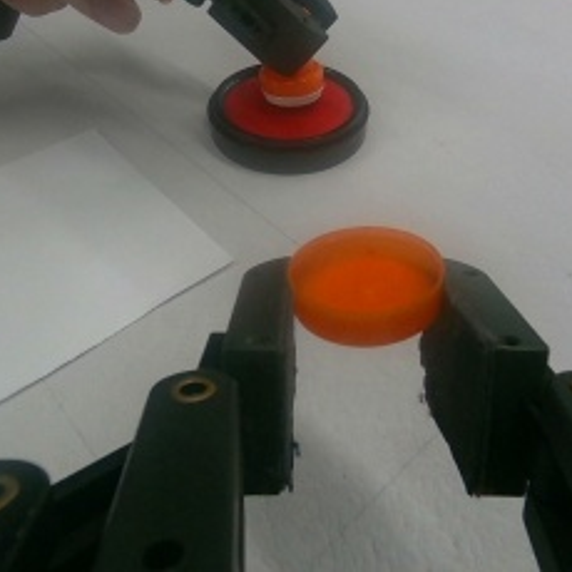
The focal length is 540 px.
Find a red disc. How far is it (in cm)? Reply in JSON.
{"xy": [267, 120], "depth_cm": 22.3}
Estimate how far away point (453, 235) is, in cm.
19.8
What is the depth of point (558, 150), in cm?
23.2
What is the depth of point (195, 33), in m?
0.298
